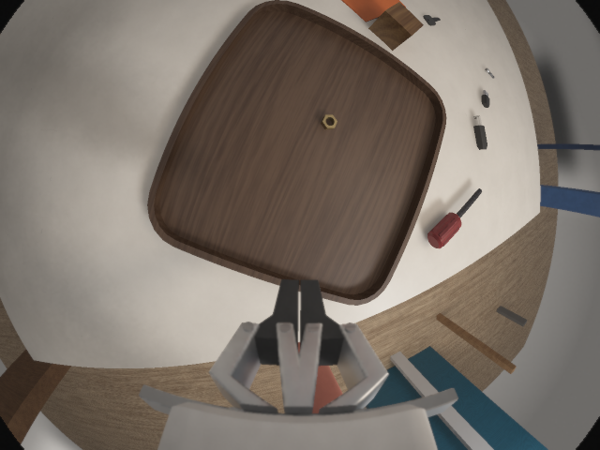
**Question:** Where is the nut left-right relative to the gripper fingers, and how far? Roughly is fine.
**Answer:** Right: 3 cm.

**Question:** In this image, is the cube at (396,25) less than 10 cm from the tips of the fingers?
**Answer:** No.

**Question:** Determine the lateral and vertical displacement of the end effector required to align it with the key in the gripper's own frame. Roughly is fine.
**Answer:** Right: 20 cm, up: 30 cm.

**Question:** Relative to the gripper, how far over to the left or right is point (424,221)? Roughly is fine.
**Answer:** Right: 15 cm.

